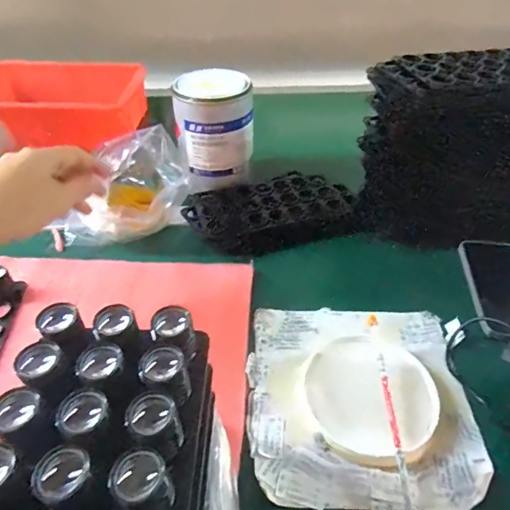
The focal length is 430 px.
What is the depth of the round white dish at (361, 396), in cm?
38.9
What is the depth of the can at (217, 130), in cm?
58.4
